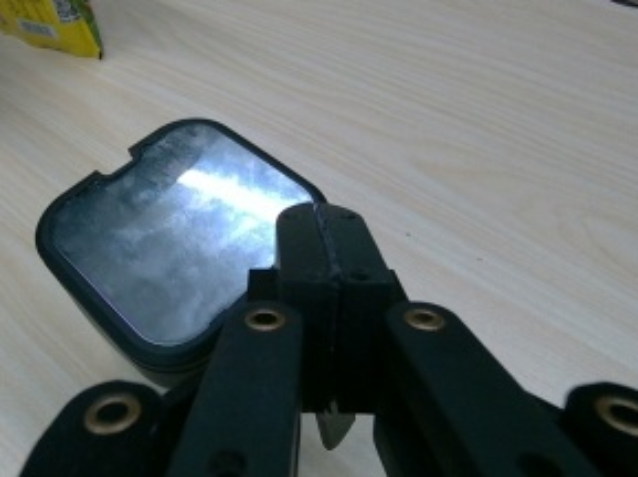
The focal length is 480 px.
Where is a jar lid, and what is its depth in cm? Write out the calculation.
Position in the image: (175, 232)
Edges: (95, 322), (237, 135)
Size in the image = √((237 − 95)² + (322 − 135)²) = 235 px
Real size ≈ 7.5 cm
Distance from the camera = focal length × real size ÷ size in the image = 480 × 7.5 ÷ 235 = 15.3 cm
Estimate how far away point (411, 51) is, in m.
0.342
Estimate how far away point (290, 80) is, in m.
0.324
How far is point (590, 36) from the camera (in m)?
0.349
